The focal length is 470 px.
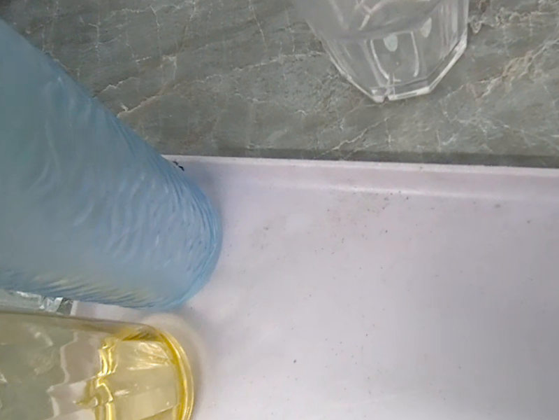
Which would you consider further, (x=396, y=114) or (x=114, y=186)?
(x=396, y=114)

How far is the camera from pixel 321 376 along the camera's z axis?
0.202 m

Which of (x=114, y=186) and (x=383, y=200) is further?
(x=383, y=200)

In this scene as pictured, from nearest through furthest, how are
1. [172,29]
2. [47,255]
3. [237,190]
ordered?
[47,255] → [237,190] → [172,29]

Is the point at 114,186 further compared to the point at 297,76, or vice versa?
the point at 297,76

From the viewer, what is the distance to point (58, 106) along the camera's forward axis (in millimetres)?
163

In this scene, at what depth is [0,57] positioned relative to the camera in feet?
0.482

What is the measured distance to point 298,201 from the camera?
0.772 ft

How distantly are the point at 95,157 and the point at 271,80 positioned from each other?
122 millimetres

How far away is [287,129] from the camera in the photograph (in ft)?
0.840

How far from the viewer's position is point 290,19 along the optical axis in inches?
10.96

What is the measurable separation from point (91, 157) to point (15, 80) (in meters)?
0.030

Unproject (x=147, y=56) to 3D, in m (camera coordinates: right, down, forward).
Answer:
(-0.076, -0.084, 0.316)

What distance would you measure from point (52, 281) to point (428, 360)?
0.479ft

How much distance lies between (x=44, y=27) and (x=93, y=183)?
0.787 feet

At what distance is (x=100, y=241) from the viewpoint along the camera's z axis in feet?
0.593

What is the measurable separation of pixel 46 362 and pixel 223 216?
4.13 inches

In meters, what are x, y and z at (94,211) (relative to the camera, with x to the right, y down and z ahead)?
(-0.062, 0.002, 0.174)

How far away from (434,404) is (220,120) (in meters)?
0.181

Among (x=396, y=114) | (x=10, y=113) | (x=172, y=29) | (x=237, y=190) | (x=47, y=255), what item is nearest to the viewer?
(x=10, y=113)

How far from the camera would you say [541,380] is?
163 mm

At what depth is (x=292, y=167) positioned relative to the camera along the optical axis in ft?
0.764

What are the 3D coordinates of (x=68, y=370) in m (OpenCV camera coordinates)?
(-0.076, 0.056, 0.179)
